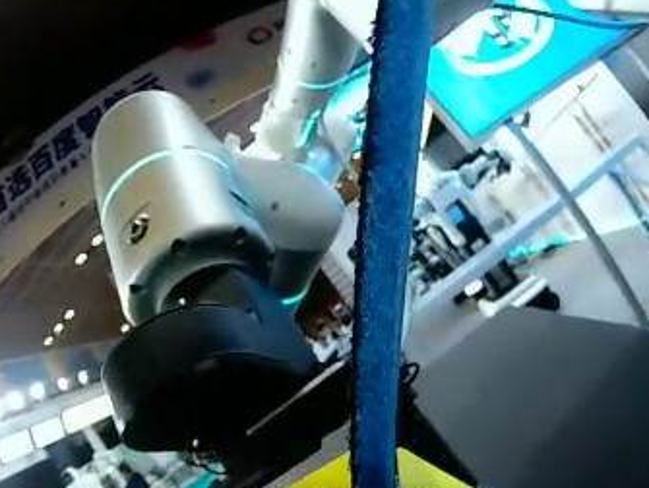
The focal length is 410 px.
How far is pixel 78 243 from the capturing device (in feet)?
18.830

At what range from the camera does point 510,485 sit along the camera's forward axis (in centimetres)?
29.9

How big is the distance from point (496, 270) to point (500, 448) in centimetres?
304.2

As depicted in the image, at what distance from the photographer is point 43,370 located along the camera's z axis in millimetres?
5053

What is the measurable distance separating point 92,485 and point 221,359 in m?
5.636

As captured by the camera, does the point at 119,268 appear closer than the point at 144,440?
No

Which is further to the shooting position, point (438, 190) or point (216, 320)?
point (438, 190)

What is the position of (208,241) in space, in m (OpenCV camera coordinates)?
(-0.060, -0.002, 0.207)

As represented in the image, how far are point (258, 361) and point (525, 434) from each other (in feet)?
1.174

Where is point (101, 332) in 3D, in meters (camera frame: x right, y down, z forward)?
(-3.430, 1.212, 5.485)

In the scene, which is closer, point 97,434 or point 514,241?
point 514,241

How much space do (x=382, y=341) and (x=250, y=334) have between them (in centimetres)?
10.2

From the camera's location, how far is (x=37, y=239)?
563.9 cm

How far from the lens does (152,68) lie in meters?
5.448

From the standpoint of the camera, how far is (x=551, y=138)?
3.448 meters

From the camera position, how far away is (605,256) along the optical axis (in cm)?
127.9

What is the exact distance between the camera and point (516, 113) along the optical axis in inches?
52.04
